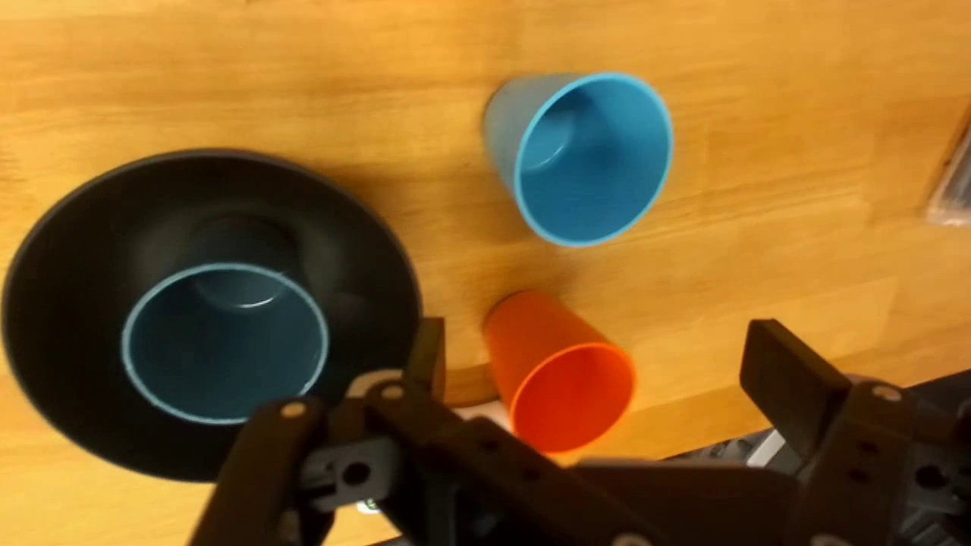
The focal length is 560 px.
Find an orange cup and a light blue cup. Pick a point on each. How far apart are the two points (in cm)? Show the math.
Orange cup: pixel (537, 355), depth ≈ 29.7 cm
Light blue cup: pixel (578, 131), depth ≈ 31.6 cm
Difference across the image ≈ 12.7 cm
Depth difference = 31.6 - 29.7 = 1.9 cm
Total distance = sqrt(difference across the image^2 + depth difference^2) = sqrt(12.7^2 + 1.9^2) = 12.8 cm
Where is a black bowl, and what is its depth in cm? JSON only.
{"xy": [102, 247], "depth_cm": 25.1}
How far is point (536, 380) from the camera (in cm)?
37.1
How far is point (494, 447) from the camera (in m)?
0.091
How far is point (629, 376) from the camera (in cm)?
31.8
